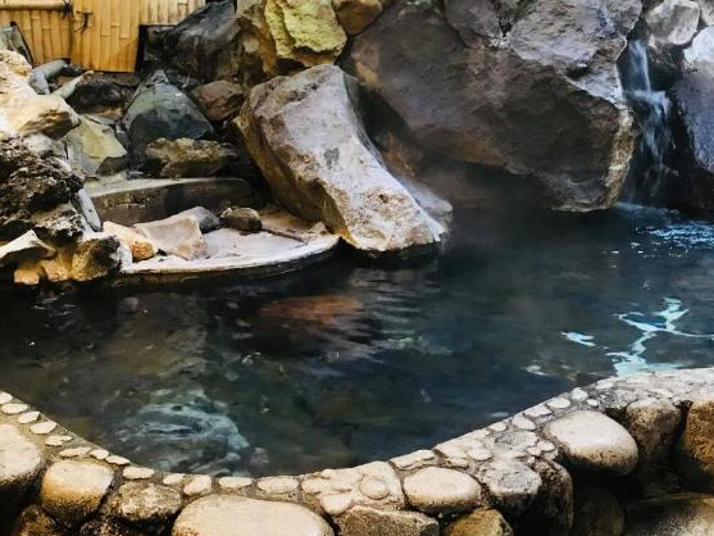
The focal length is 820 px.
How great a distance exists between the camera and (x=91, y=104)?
832 cm

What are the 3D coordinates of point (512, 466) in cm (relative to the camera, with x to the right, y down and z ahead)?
(54, 68, 301)

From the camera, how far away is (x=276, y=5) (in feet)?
24.9

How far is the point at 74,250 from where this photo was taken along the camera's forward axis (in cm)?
555

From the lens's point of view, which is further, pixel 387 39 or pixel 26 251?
pixel 387 39

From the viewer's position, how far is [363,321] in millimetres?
5285

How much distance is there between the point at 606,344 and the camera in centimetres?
501

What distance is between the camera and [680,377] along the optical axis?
3.66 m

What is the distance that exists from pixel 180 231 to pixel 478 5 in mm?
3521

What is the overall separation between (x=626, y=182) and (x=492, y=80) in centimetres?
185

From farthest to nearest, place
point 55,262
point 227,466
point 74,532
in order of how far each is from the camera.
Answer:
1. point 55,262
2. point 227,466
3. point 74,532

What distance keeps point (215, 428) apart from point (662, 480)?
1.93 meters

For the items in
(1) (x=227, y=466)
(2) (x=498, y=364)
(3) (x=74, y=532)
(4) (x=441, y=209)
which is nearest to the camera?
(3) (x=74, y=532)

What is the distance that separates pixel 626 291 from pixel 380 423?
102 inches

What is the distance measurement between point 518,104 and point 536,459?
4978 millimetres

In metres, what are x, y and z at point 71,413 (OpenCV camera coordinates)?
(-1.37, 0.69, 3.94)

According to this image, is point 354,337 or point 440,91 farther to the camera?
point 440,91

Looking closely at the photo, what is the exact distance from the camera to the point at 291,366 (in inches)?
182

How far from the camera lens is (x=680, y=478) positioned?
11.6 ft

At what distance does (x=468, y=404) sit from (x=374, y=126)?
13.7 ft

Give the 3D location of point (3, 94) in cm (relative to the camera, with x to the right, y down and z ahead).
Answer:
(-274, -134, 612)

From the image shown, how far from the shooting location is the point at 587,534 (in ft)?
10.6
